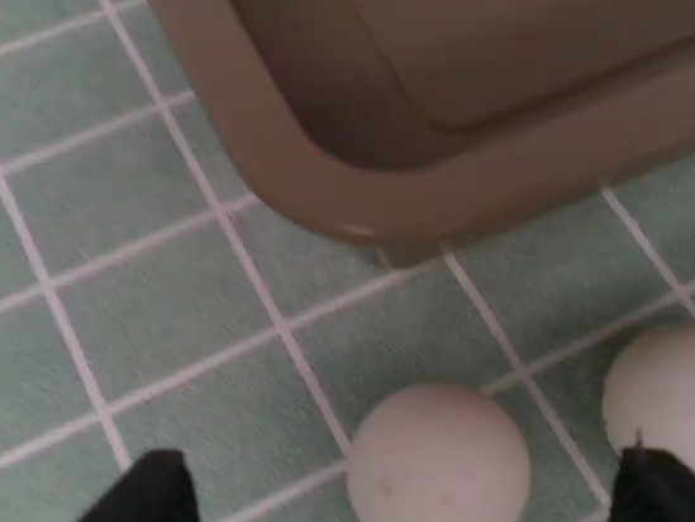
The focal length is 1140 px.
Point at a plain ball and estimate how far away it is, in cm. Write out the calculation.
Position in the image: (439, 461)
Endpoints: (348, 470), (530, 479)
Span in the image = sqrt((530 - 348)**2 + (479 - 470)**2) = 182 px
Actual span ~ 3.8 cm
Depth = focal length * actual span / span in the image = 1140 * 3.8 / 182 = 23.8 cm
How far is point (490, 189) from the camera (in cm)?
20.4
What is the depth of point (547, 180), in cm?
20.6
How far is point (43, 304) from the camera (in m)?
0.285
